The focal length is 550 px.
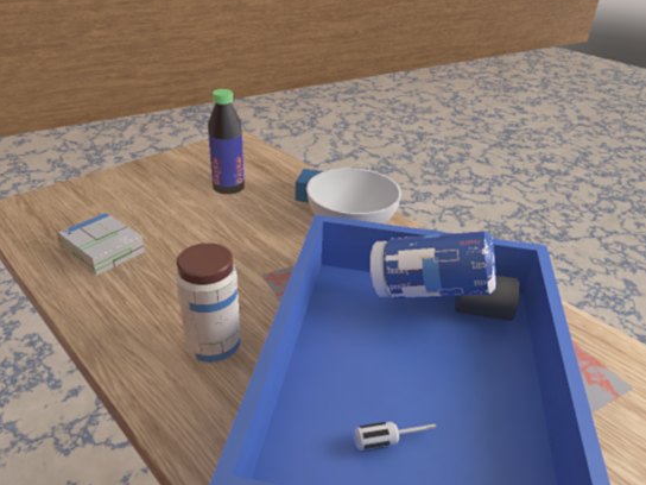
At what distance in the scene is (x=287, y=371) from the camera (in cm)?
59.8

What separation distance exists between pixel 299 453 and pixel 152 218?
0.47 m

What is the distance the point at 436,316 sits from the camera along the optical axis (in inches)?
26.83

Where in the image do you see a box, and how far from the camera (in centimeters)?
[101, 243], 73.9 centimeters

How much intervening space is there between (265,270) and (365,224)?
152 mm

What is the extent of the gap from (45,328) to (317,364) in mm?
1421

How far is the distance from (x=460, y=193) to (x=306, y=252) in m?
2.03

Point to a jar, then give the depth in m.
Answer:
(434,265), 0.608 m

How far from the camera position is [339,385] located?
585 mm

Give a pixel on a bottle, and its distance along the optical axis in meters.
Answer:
(226, 145), 0.868 meters

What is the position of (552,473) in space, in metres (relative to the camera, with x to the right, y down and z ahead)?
(0.213, 0.214, 0.509)

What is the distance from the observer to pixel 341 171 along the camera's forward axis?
87.9cm

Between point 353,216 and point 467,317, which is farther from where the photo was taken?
point 353,216

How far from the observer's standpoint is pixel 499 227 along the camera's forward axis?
7.633 feet

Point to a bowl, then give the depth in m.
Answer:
(354, 195), 0.890 m

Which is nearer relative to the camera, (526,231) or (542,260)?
(542,260)

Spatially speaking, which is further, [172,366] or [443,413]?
[172,366]

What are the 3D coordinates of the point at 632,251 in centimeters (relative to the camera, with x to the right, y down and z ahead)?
(125.3, 3.6, 221.7)

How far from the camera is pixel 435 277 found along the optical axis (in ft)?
2.00

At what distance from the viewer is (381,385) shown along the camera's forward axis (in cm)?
58.7

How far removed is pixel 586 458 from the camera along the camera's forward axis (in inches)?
17.40
